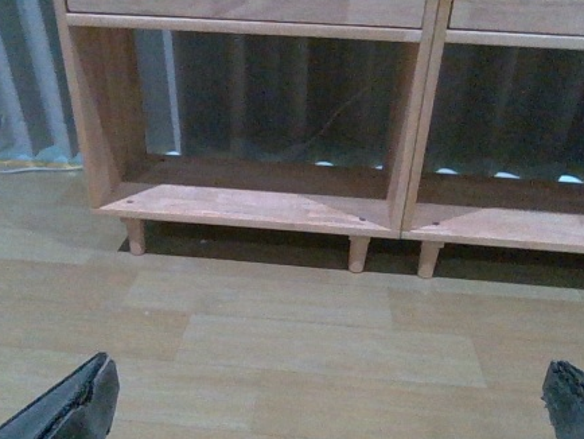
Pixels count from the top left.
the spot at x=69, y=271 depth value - 103 centimeters.
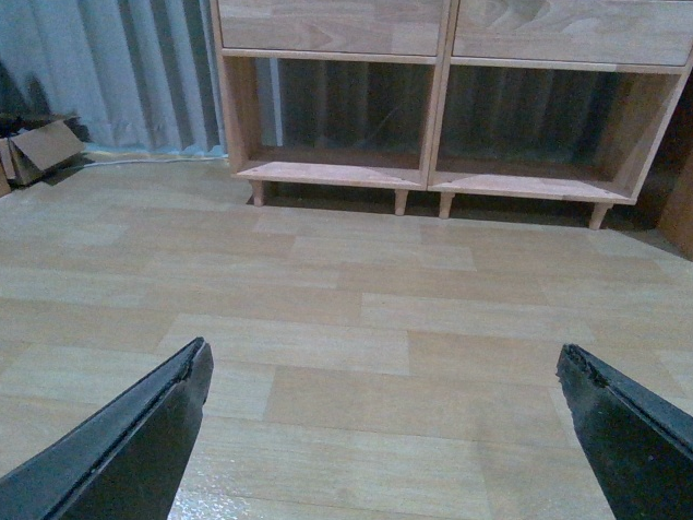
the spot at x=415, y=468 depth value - 64 centimeters.
